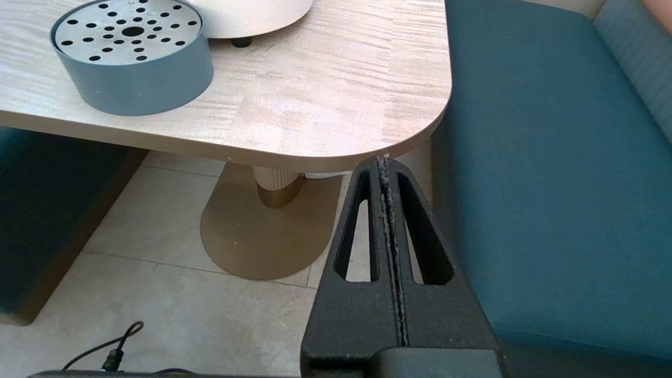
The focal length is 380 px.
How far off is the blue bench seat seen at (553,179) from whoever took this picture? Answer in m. 0.663 m
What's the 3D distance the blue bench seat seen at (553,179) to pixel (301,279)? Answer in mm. 637 mm
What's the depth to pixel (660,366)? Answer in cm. 51.8 cm
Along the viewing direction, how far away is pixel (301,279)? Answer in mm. 988 mm
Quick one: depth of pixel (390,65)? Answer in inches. 15.4 in
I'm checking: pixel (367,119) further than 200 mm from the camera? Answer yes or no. Yes
